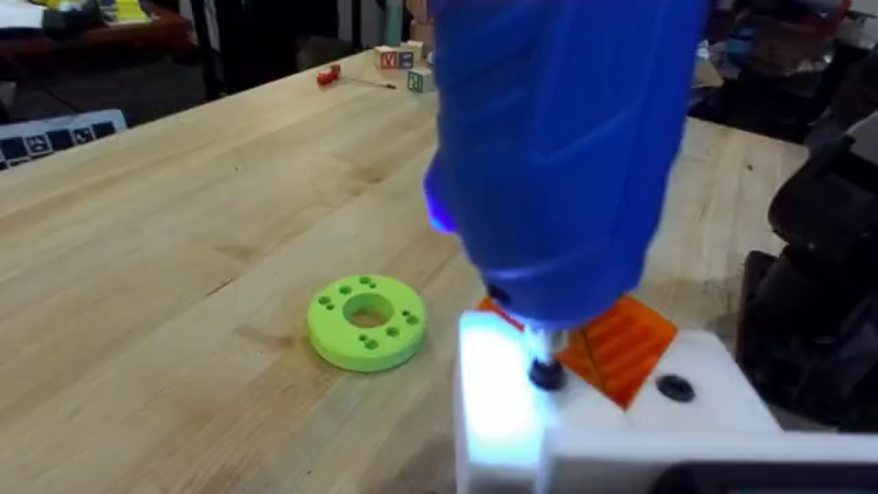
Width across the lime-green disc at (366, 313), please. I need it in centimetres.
8.6 centimetres
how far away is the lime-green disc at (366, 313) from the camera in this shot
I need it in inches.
Roughly 15.7 inches from the viewpoint.
